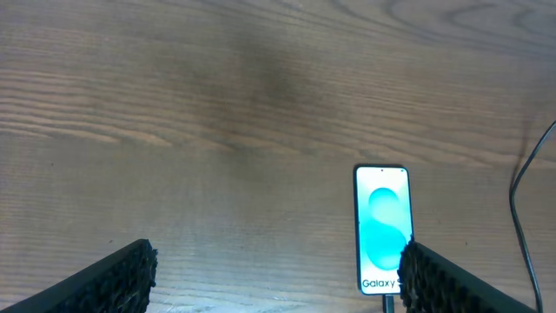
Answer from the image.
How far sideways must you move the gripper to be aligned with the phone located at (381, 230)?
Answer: Right by 12.8 centimeters.
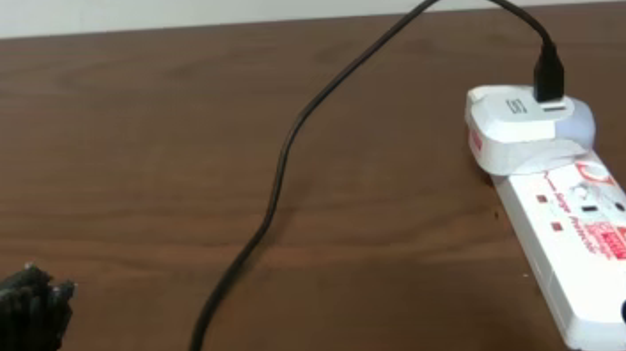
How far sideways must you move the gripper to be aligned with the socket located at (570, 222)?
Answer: Right by 12.7 centimeters.
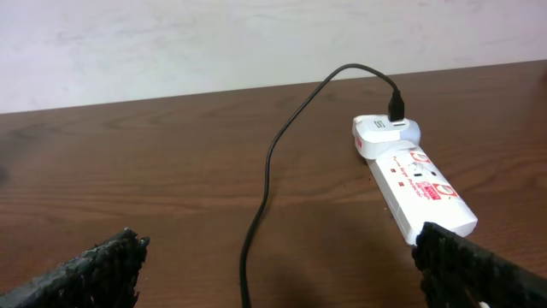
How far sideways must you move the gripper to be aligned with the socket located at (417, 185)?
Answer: Right by 14.9 centimeters.
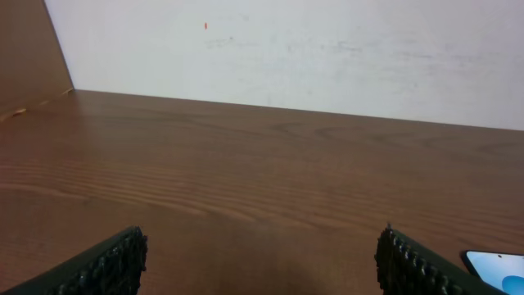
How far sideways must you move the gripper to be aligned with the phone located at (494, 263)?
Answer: Right by 24.0 centimeters.
